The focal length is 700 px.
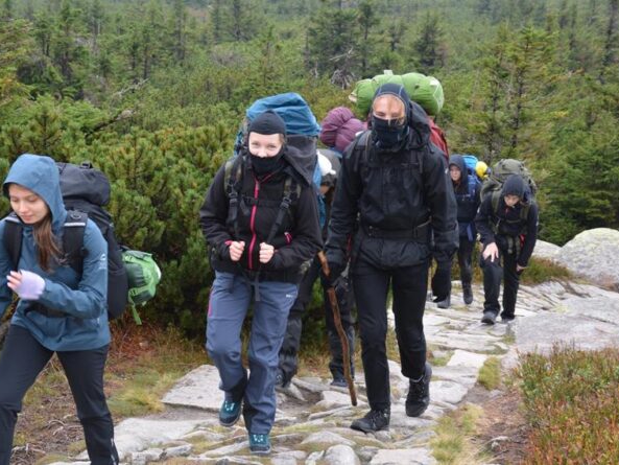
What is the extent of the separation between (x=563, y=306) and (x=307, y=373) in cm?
615

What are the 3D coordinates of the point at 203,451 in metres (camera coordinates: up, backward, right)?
(-1.47, -4.66, -0.71)

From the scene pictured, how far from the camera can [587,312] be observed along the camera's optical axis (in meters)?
10.2

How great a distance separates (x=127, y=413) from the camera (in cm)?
560

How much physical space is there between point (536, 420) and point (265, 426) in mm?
1784

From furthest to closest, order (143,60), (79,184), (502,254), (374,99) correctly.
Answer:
(143,60), (502,254), (374,99), (79,184)

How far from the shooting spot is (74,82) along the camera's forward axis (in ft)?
96.3

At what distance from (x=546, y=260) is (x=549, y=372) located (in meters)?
11.7

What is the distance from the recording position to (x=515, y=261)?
358 inches

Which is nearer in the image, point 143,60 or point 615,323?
point 615,323

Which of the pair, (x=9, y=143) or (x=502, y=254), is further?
(x=502, y=254)

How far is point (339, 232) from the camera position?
4720mm

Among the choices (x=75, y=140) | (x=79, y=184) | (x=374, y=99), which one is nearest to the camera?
(x=79, y=184)

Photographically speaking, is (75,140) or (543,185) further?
(543,185)

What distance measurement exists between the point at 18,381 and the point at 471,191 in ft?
23.9

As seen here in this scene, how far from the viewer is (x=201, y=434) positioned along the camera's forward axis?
16.6ft

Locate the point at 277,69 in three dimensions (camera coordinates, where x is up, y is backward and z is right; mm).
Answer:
(7708, -33061, -1540)

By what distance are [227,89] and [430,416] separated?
33.7 meters

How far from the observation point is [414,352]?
4.92 m

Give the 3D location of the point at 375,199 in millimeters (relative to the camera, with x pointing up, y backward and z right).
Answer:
(214, -4506, 418)

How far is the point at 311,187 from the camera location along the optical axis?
4.30 meters

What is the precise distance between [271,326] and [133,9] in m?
70.6

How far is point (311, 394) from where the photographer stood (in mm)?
6106
